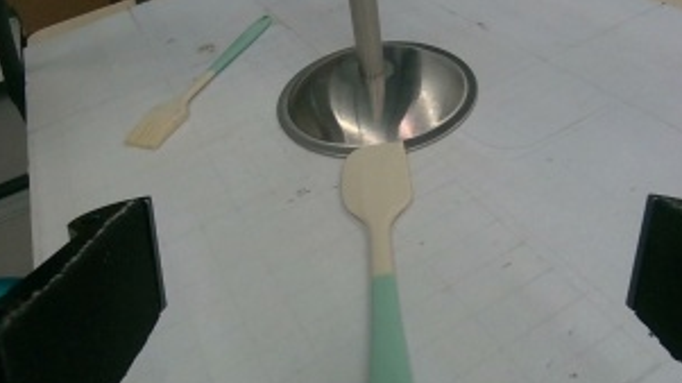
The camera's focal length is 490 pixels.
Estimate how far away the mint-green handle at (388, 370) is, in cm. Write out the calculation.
Actual size: about 1.6 cm
Endpoints: (370, 370), (408, 370)
Apparent size = 408 - 370 = 38 px
Distance = focal length * actual size / apparent size = 490 * 1.6 / 38 = 20.6 cm
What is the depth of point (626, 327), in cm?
20.8
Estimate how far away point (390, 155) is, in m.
0.309
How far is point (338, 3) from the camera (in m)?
0.494
